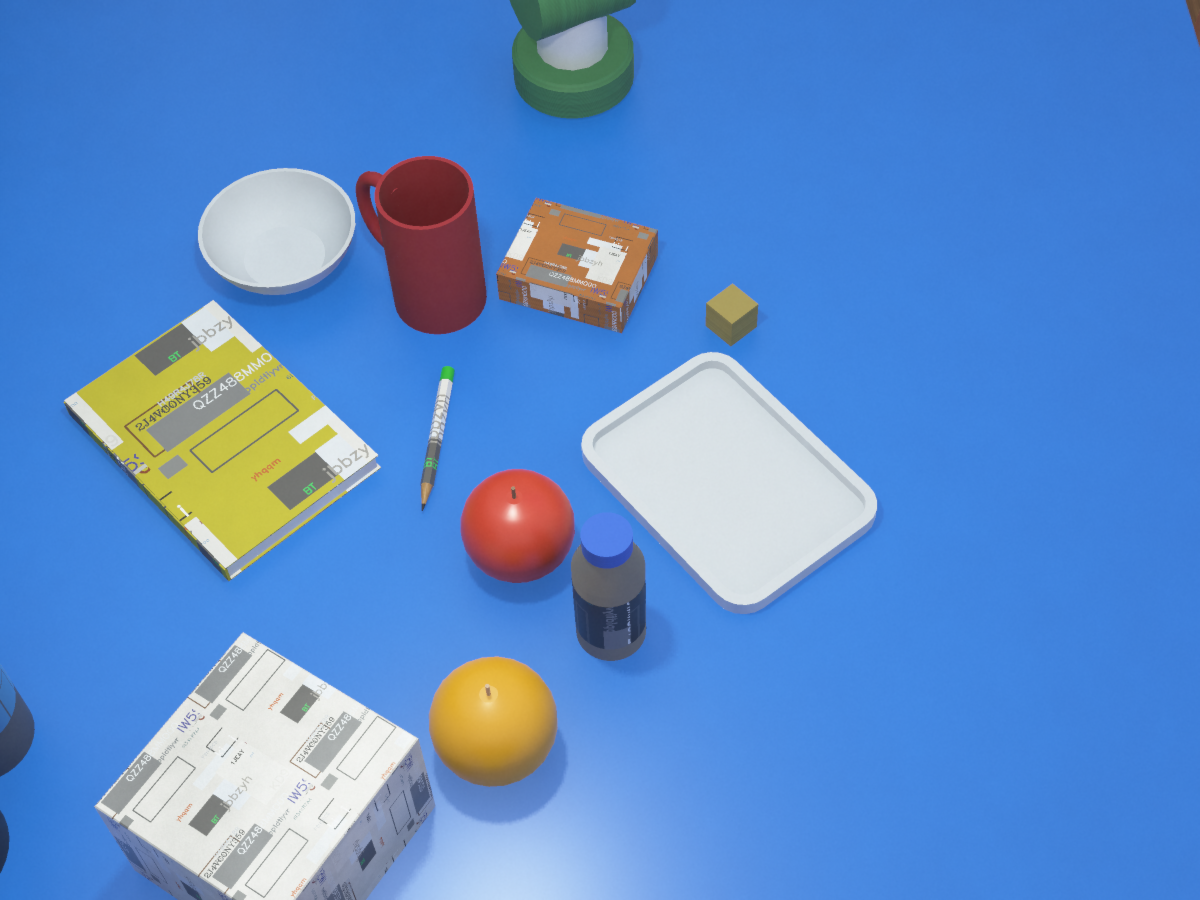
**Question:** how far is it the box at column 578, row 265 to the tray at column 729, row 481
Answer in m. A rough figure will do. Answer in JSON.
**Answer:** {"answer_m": 0.2}

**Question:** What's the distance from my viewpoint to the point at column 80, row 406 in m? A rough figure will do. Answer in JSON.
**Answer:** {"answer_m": 1.2}

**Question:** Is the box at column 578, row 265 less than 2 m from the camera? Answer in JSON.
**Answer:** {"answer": true}

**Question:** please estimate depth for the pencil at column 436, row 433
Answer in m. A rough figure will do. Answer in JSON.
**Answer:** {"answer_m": 1.2}

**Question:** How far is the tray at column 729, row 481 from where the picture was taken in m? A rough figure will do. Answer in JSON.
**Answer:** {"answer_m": 1.2}

